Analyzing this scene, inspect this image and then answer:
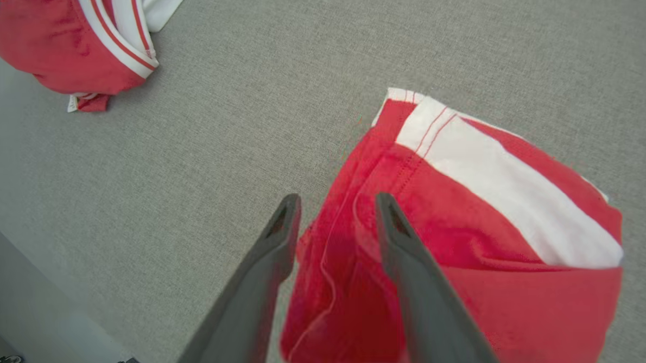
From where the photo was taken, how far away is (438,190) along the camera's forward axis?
5.24 inches

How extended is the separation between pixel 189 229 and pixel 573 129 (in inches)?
11.55

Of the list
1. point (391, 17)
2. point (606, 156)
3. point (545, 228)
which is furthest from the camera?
point (391, 17)

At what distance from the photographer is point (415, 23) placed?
0.213m

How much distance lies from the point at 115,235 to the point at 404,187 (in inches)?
9.75

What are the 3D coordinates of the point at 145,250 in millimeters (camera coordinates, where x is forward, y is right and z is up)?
(223, -149, -58)

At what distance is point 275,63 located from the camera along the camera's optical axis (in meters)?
0.224

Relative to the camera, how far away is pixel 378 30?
216 millimetres

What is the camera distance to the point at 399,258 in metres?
0.079

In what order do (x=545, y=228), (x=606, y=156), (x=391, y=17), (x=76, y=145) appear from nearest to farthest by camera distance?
(x=545, y=228) → (x=606, y=156) → (x=391, y=17) → (x=76, y=145)

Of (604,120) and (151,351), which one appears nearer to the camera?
(604,120)

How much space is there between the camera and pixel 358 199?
13.5cm

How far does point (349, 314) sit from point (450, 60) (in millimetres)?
193

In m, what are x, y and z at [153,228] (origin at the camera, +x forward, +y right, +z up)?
(0.223, -0.142, -0.040)

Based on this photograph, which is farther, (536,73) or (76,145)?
(76,145)

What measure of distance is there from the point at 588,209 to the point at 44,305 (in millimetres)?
466

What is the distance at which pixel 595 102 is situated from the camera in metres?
0.178

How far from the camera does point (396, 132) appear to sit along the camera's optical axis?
0.464 feet

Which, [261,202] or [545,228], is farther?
[261,202]

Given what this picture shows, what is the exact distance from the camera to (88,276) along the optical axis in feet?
0.788

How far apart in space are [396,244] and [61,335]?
1.219ft

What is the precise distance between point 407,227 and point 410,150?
61 millimetres

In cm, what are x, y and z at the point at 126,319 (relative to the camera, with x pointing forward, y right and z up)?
(22.9, -17.1, -12.0)
